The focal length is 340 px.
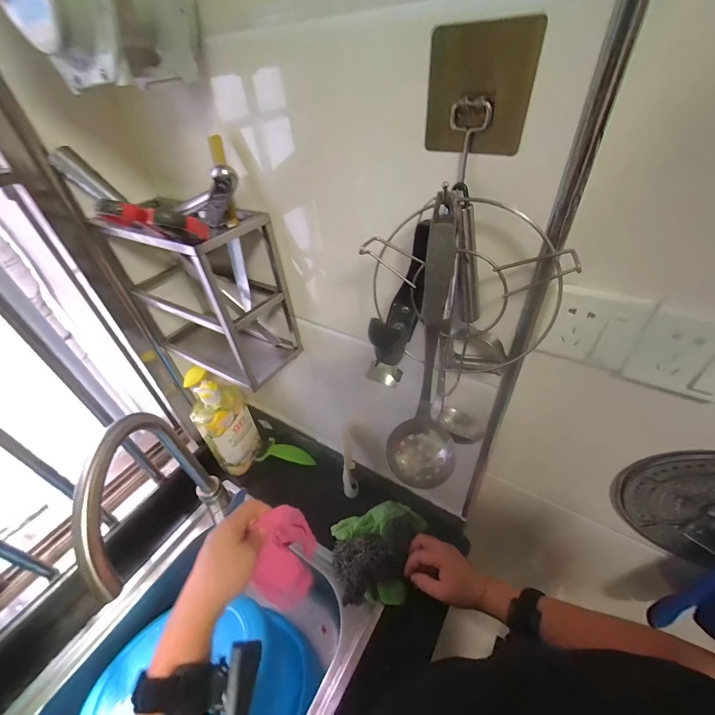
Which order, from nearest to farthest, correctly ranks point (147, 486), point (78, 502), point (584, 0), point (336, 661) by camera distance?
1. point (584, 0)
2. point (78, 502)
3. point (336, 661)
4. point (147, 486)

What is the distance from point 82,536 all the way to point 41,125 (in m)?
0.45

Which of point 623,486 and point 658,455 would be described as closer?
point 658,455

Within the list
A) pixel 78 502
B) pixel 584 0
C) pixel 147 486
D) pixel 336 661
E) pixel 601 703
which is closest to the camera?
pixel 584 0

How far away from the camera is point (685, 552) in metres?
0.47

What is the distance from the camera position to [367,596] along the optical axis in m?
0.55

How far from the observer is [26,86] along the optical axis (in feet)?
1.19

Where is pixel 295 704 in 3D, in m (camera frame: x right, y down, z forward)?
(-0.097, 0.537, 0.523)

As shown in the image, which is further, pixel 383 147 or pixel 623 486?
pixel 623 486

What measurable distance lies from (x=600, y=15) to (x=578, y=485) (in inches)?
22.07

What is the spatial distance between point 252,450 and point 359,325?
1.466 ft

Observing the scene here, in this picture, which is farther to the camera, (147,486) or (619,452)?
(147,486)

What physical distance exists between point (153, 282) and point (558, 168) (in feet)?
1.79

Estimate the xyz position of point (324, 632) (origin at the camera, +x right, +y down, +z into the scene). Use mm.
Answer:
(-65, 543, 667)

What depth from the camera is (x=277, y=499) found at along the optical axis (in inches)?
28.53

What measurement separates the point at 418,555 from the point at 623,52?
60.0 centimetres

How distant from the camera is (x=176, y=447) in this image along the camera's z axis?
523 millimetres

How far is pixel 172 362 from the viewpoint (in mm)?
614

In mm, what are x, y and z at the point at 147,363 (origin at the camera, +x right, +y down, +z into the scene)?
(-360, 10, 580)

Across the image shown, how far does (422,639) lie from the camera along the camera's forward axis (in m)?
0.50

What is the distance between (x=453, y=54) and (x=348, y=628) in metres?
0.69

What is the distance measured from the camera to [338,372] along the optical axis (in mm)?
519

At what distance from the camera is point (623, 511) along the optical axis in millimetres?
492
